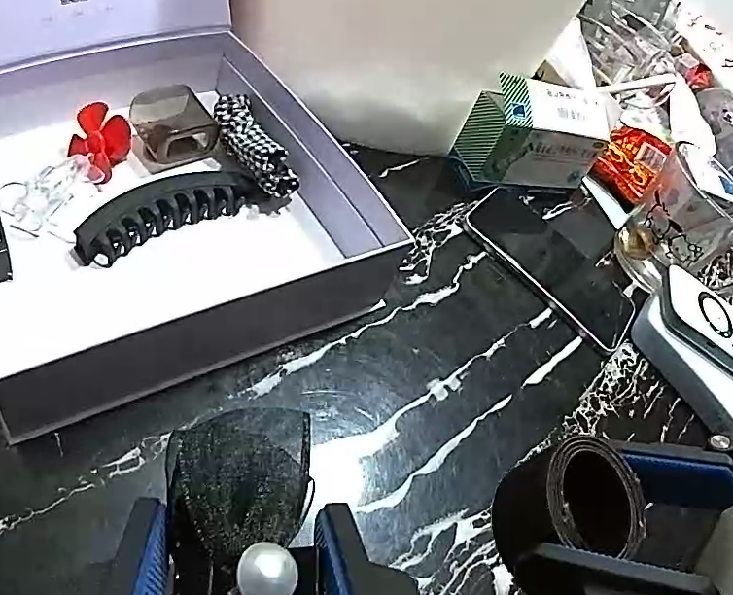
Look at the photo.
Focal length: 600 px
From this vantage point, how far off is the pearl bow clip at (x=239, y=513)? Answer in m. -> 0.102
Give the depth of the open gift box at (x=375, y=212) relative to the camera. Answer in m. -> 0.336
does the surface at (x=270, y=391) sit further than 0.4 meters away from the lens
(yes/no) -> No
